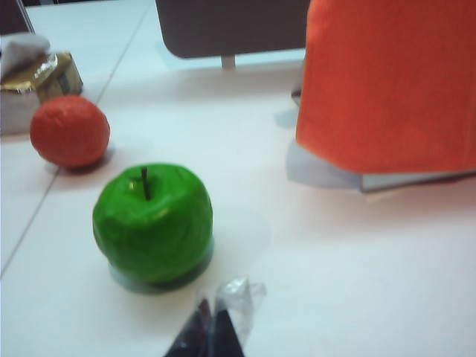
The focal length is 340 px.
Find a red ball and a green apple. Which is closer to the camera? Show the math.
Red ball: pixel (71, 131), depth ~ 32.8 cm
Green apple: pixel (152, 222), depth ~ 20.6 cm
Comparison: 20.6 < 32.8
Closer to the camera: green apple
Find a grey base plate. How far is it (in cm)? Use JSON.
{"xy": [417, 181], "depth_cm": 31.2}
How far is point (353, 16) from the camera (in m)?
0.247
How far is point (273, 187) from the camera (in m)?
0.326
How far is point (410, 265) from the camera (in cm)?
24.6
